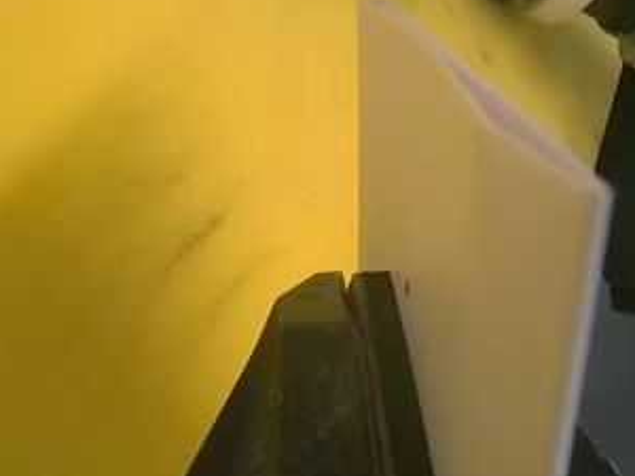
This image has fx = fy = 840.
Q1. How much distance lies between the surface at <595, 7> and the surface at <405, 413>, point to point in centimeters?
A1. About 22.1 cm

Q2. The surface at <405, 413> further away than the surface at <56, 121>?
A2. No

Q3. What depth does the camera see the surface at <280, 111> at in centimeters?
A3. About 17.8 cm

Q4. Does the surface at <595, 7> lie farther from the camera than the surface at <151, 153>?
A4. Yes

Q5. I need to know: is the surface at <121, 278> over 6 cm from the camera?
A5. Yes

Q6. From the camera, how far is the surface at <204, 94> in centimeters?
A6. About 16.3 cm

